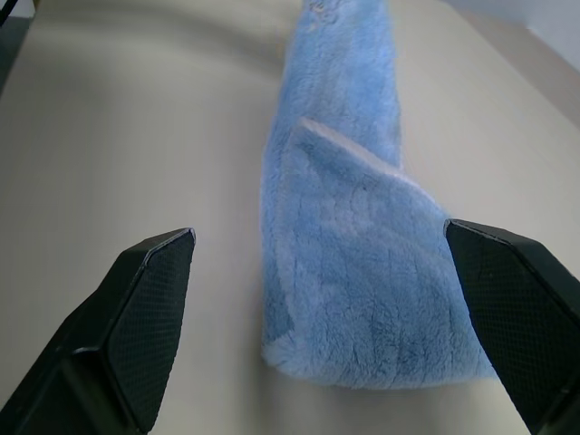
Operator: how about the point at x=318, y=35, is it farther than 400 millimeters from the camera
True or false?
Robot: False.
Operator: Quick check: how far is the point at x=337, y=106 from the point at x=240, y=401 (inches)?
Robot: ~6.4 inches
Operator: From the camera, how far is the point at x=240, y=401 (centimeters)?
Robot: Roughly 12.6 centimeters from the viewpoint.
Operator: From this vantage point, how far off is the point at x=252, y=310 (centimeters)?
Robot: The point at x=252, y=310 sits about 14.3 centimeters away.
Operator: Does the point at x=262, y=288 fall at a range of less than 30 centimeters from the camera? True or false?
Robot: True.
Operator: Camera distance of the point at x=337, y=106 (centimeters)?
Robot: 20.9 centimeters.
